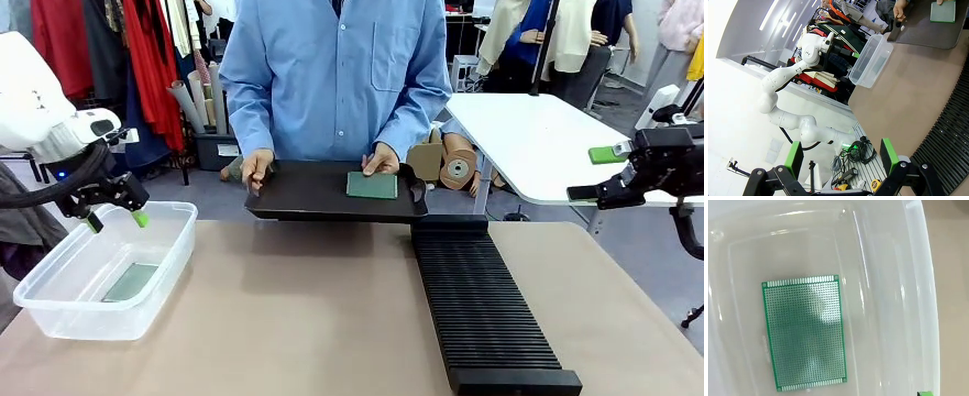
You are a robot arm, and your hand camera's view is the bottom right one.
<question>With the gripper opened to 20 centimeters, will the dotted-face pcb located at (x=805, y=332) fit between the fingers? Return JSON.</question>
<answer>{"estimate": true}</answer>
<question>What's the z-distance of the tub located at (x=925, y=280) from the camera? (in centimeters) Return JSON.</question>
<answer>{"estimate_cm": 19}</answer>
